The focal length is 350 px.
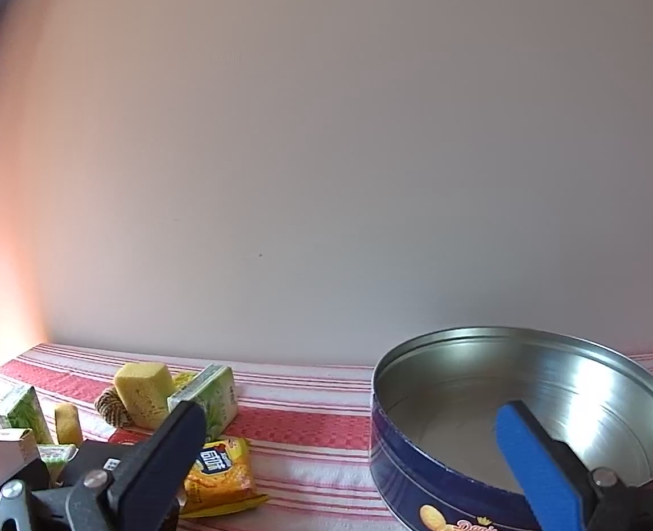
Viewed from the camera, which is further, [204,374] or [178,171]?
[178,171]

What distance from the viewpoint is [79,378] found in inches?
14.36

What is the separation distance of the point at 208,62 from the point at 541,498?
0.50 meters

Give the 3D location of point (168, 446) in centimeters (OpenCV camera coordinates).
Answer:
(-4.2, 4.6, 7.5)

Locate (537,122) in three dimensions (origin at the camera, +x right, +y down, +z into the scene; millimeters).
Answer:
(244, -178, 336)

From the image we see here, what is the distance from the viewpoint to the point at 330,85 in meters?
0.37

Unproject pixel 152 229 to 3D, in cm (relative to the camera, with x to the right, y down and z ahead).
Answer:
(-23.7, -5.4, 43.3)

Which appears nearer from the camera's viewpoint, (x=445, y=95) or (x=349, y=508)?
(x=349, y=508)

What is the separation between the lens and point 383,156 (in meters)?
0.37

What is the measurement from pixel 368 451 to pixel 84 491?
241 millimetres

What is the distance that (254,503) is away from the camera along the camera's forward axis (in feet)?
0.59

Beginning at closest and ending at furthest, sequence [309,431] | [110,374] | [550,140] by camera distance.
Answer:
[309,431], [550,140], [110,374]

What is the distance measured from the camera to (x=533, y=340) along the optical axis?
318 millimetres

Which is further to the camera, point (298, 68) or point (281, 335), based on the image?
point (281, 335)

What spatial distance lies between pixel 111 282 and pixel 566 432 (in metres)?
0.60

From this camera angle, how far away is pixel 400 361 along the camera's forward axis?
0.30 m

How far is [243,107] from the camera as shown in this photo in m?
0.39

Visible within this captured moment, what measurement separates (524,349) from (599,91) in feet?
1.17

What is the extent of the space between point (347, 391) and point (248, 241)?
20.8 cm

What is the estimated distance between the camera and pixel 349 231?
1.292ft

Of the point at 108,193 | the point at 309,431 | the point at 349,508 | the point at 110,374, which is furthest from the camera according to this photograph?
the point at 108,193

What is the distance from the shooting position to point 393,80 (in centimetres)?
35.5

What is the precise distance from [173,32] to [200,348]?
45.1cm
